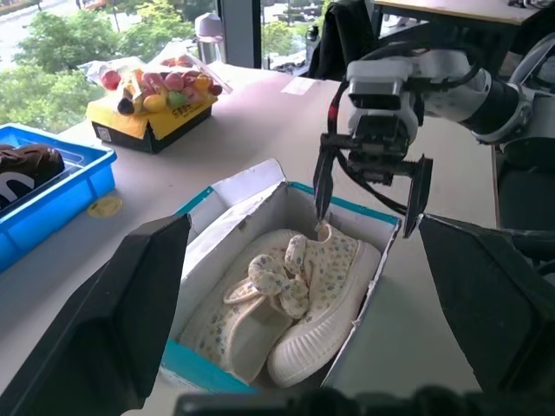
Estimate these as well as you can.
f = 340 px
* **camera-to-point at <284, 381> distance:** 10.7 inches
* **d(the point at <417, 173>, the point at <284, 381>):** 8.1 inches
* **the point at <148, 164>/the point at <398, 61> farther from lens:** the point at <148, 164>
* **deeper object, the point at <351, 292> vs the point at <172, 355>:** the point at <351, 292>
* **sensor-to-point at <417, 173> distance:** 11.6 inches
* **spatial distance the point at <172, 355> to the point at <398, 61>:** 11.6 inches
